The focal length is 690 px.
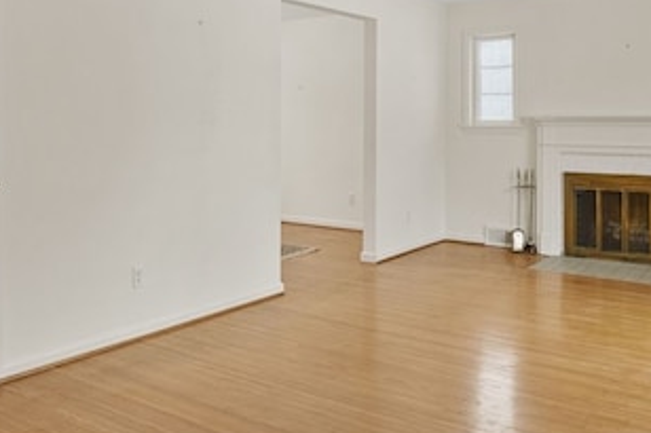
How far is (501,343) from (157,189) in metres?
2.24

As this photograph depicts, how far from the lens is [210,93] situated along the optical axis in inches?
177

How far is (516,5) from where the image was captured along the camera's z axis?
22.0 ft

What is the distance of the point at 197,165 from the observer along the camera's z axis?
448 cm

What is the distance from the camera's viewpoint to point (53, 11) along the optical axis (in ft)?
11.7

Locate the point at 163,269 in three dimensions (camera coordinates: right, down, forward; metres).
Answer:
(-0.99, 0.31, 4.34)

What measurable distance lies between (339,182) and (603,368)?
16.7 ft

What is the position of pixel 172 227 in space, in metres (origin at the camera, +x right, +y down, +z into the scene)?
(-0.95, 0.05, 4.36)

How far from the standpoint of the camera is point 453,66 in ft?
23.6

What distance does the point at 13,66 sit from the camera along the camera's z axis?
11.2 ft

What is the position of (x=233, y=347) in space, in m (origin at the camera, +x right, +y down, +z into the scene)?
(-0.52, 0.73, 4.07)

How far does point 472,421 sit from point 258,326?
177cm

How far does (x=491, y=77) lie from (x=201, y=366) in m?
4.65

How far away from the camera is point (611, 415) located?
311 cm

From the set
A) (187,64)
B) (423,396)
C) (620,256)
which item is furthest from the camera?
(620,256)

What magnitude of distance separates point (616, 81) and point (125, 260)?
15.4ft

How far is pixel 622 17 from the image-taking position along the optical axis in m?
6.14

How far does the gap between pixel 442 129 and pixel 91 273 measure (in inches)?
173

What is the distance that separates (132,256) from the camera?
414cm

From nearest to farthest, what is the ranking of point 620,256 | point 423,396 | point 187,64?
point 423,396 → point 187,64 → point 620,256

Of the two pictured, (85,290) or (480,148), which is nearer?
(85,290)

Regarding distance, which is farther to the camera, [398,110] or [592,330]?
[398,110]

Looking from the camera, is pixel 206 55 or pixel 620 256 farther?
pixel 620 256
